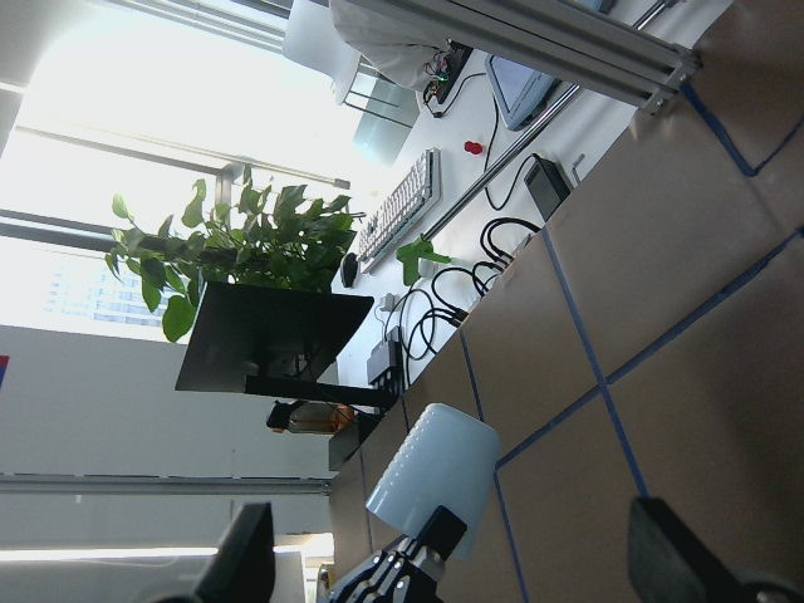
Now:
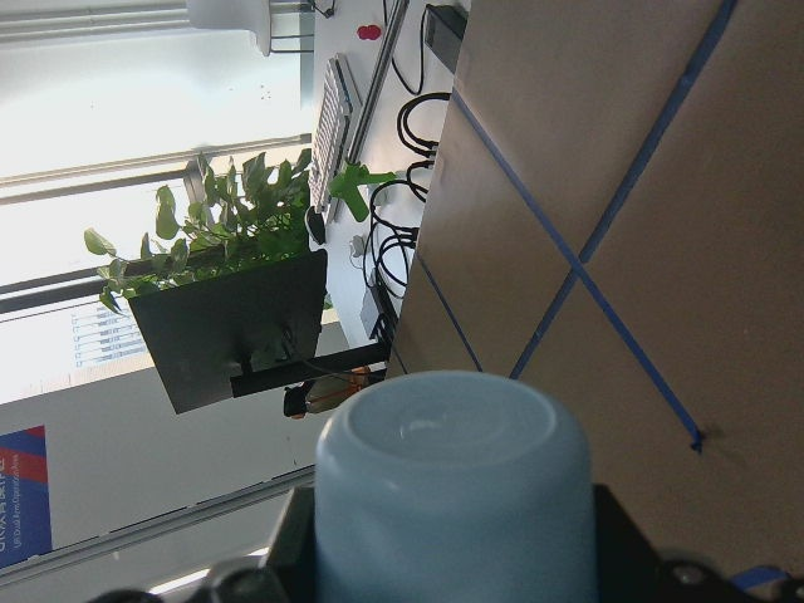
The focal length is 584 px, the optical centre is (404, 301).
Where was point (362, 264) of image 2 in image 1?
[386, 319]
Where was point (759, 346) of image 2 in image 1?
[717, 475]
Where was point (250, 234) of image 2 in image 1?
[264, 250]
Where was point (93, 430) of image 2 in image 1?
[54, 377]
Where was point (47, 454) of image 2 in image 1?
[1, 383]
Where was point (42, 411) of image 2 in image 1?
[11, 342]
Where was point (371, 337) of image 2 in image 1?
[371, 382]
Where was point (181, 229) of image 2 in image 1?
[203, 222]
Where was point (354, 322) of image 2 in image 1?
[355, 364]
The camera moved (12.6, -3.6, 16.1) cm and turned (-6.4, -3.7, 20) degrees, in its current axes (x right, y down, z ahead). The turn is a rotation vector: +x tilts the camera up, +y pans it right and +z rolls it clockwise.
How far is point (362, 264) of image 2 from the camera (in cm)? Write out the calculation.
In image 1: (386, 319)
Lens distortion: small
Corrected for the turn = (386, 319) rotated by (6.4, 3.7, -20) degrees = (419, 254)
Disparity in x = 419 − 362 = 57 px
Pixels from centre = 419 − 404 = 15 px
Depth = (focal length × move right − pixels from centre × move ahead) ÷ disparity = (584 × 12.6 − 15 × 16.1) ÷ 57 = (7358.4 − 241.5) ÷ 57 = 7116.9 ÷ 57 = 124.9 cm
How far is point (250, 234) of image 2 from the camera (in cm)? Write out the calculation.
In image 1: (264, 250)
Lens distortion: small
Corrected for the turn = (264, 250) rotated by (6.4, 3.7, -20) degrees = (281, 231)
Disparity in x = 281 − 250 = 31 px
Pixels from centre = 281 − 404 = -123 px
Depth = (focal length × move right − pixels from centre × move ahead) ÷ disparity = (584 × 12.6 − (-123) × 16.1) ÷ 31 = (7358.4 − (-1980.3)) ÷ 31 = 9338.7 ÷ 31 = 301.2 cm
